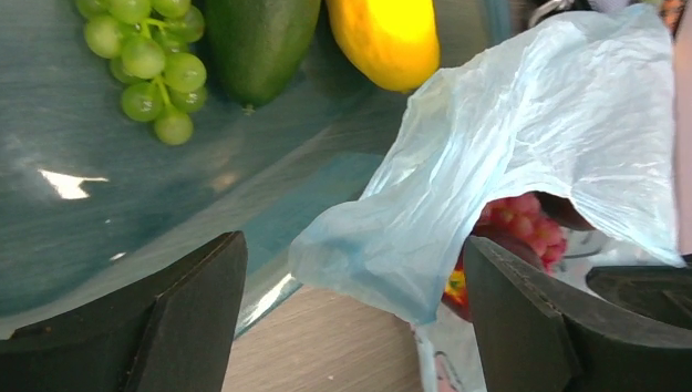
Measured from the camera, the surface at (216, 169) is 27 cm away.
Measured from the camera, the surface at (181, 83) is 23 cm away.
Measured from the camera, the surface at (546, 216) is 39 cm away.
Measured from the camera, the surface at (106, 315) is 9 cm away.
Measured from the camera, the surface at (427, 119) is 19 cm away.
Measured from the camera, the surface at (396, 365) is 36 cm away.
